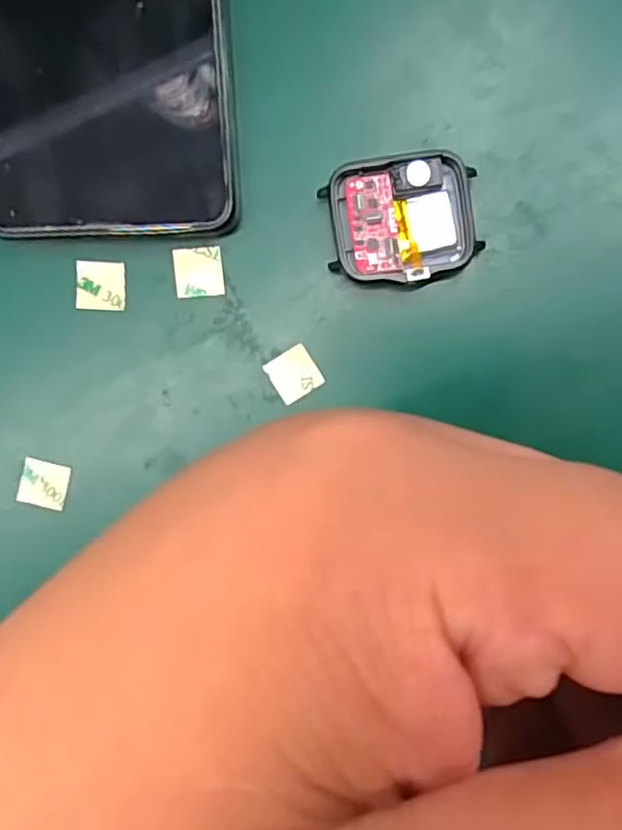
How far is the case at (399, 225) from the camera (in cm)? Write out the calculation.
Edges: (316, 197), (471, 197)
Physical size ≈ 4.9 cm
Apparent size = 471 - 316 = 155 px
Focal length ≈ 640 px
Distance from the camera = focal length × physical size / apparent size = 640 × 4.9 / 155 = 20.2 cm
